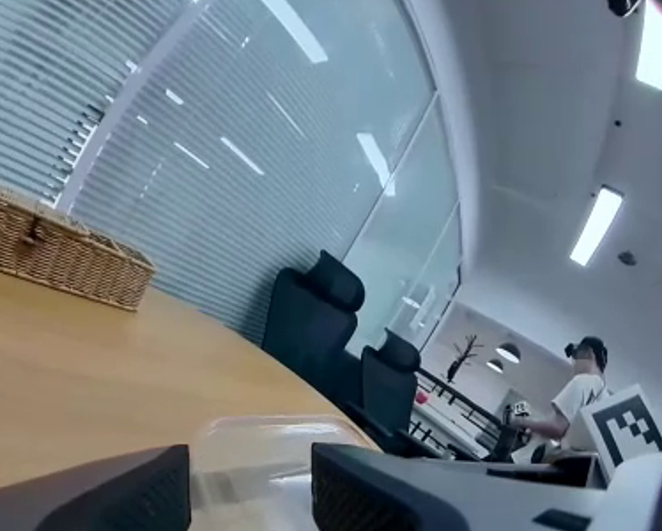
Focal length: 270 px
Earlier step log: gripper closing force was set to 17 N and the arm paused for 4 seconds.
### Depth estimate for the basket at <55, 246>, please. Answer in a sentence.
The basket at <55, 246> lies at roughly 263 mm from the camera.

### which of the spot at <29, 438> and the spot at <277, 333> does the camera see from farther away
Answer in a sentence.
When the spot at <29, 438> and the spot at <277, 333> are compared by camera distance, the farther is the spot at <277, 333>.

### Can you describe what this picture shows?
A tilted office scene shows a wooden table with a wicker basket and a clear plastic container, two dark chairs by a glass wall with blinds, and a person in a white top and a headset in the background, with dark gripper jaws at the bottom edge.

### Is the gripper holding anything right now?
No clear grip is visible; the jaws are apart, with a clear plastic container in view between and beyond them.

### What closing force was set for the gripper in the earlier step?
17 N

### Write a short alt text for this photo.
Tilted view from a gripper over a wooden table in an office, with dark chairs, a glass wall and a person wearing a headset.

